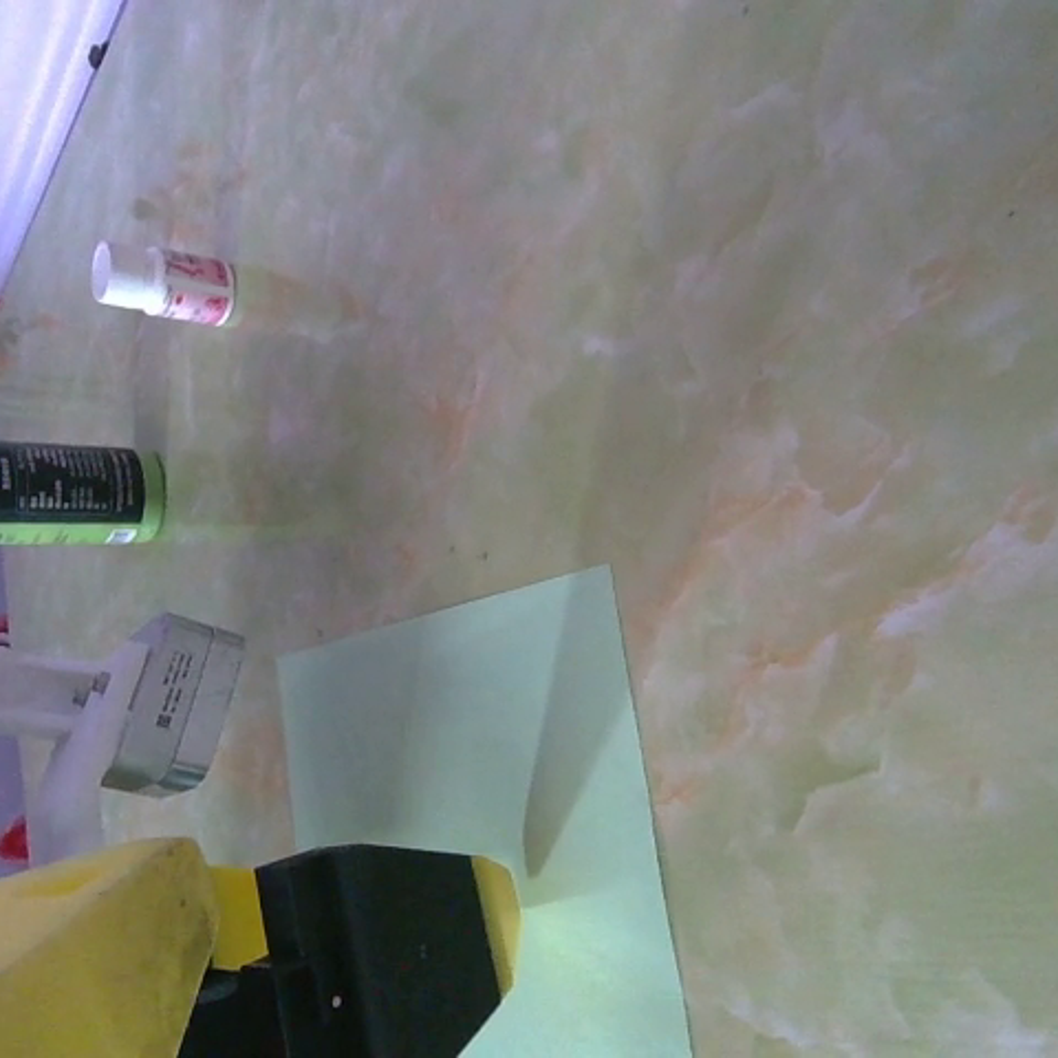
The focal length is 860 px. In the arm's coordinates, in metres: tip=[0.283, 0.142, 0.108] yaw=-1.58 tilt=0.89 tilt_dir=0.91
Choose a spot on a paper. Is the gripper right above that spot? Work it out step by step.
Paper: pixel (468, 728)
Going straight down, the gripper lands at: (988, 736)
Gap right in the picture ≈ -0.160 m
Gap up in the picture ≈ -0.013 m
Picture right, in the arm's axes = (cos(yaw), sin(yaw)) = (cos(-1.58), sin(-1.58)) = (-0.009, -1.000)
Picture up, in the arm's axes = (-sin(yaw), cos(yaw)) = (1.000, -0.009)
Move = gap right × picture right + gap up × picture up = -0.160 × (-0.009, -1.000) + (-0.013) × (1.000, -0.009) = (-0.012, 0.160) m
New position = tip + move = (0.283, 0.142) + (-0.012, 0.160) = (0.271, 0.302) m
Length of the move = √((-0.012)² + 0.160²) = 0.160 m
Lined up (within 0.02 m)? 0.160 ≥ 0.02, so no
